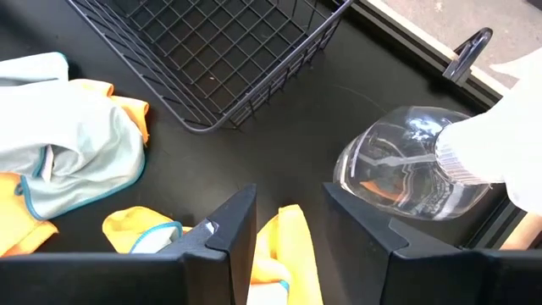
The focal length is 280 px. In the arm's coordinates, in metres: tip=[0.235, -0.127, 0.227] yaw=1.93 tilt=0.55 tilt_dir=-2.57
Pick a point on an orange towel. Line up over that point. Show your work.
Orange towel: pixel (25, 232)
Going straight down, the gripper lands at: (303, 198)
Error right in the image: about -0.343 m
Error up in the image: about -0.042 m
Image right, in the arm's axes = (cos(yaw), sin(yaw)) = (cos(1.93), sin(1.93)) = (-0.352, 0.936)
Image up, in the arm's axes = (-sin(yaw), cos(yaw)) = (-0.936, -0.352)
Move = error right * image right + error up * image up = -0.343 * (-0.352, 0.936) + (-0.042) * (-0.936, -0.352) = (0.160, -0.306) m
Goal = tip + move = (0.235, -0.127) + (0.160, -0.306) = (0.395, -0.433) m
Length of the move = sqrt(0.160^2 + (-0.306)^2) = 0.345 m
Lined up to begin with (within 0.02 m)? 0.345 >= 0.02, so no
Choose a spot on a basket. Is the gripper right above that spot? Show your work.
Basket: pixel (215, 52)
Going straight down, the gripper lands at: (303, 198)
Error right in the image: about -0.114 m
Error up in the image: about 0.194 m
Image right, in the arm's axes = (cos(yaw), sin(yaw)) = (cos(1.93), sin(1.93)) = (-0.352, 0.936)
Image up, in the arm's axes = (-sin(yaw), cos(yaw)) = (-0.936, -0.352)
Move = error right * image right + error up * image up = -0.114 * (-0.352, 0.936) + 0.194 * (-0.936, -0.352) = (-0.141, -0.175) m
Goal = tip + move = (0.235, -0.127) + (-0.141, -0.175) = (0.094, -0.302) m
Length of the move = sqrt((-0.141)^2 + (-0.175)^2) = 0.225 m
Lined up (within 0.02 m)? 0.225 >= 0.02, so no
